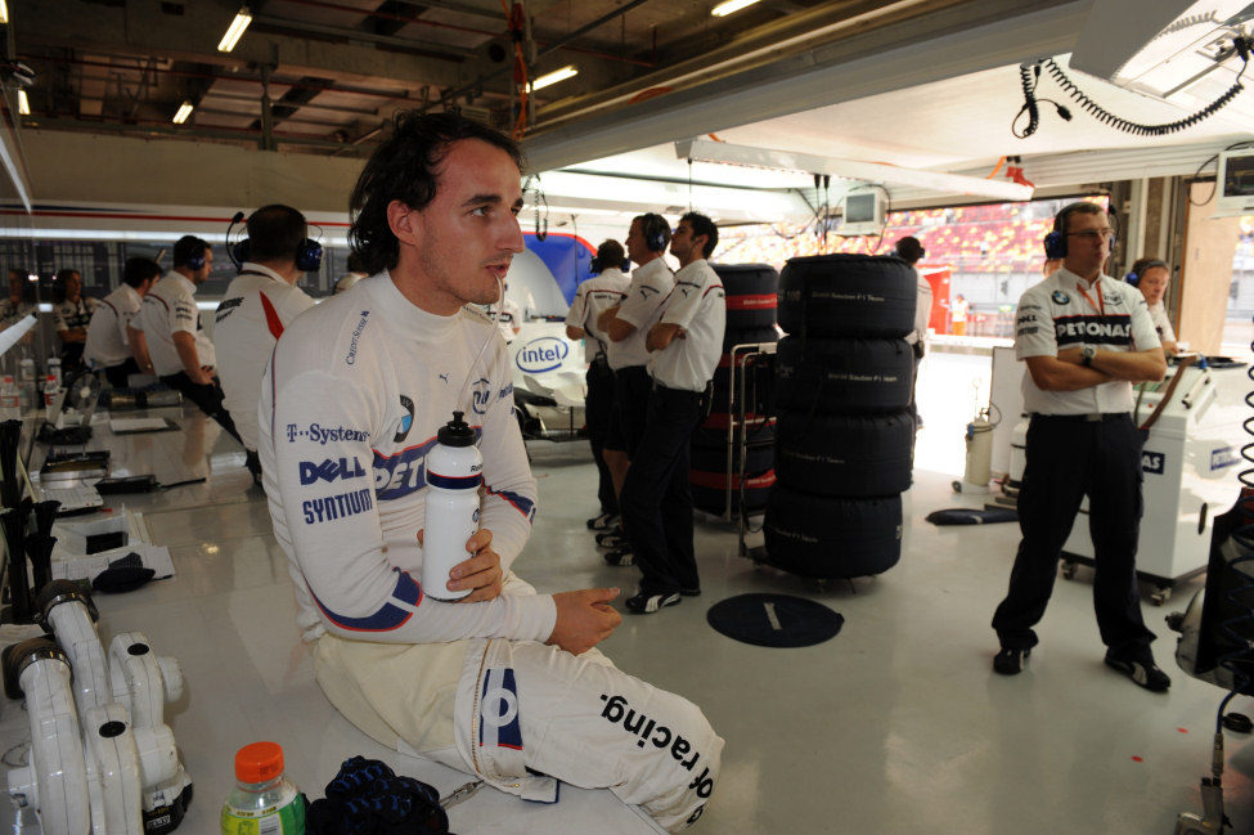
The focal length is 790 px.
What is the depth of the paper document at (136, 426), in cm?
500.4
